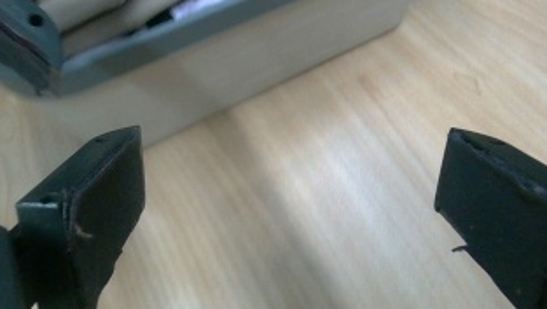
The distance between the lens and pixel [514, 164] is 0.077 metres.
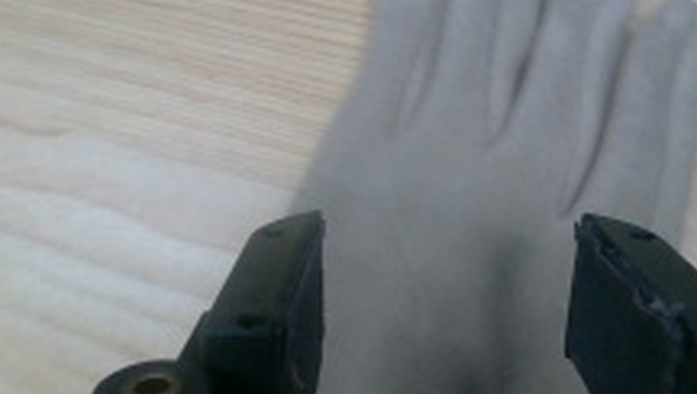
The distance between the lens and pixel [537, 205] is 0.150 metres.
